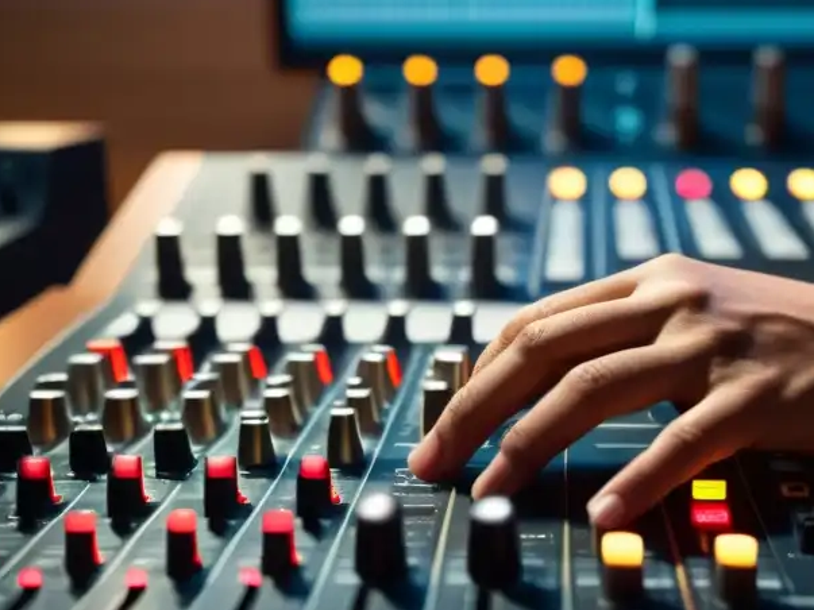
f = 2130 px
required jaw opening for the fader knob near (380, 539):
13 mm.
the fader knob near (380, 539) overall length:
27 mm.
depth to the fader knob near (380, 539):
623 mm.
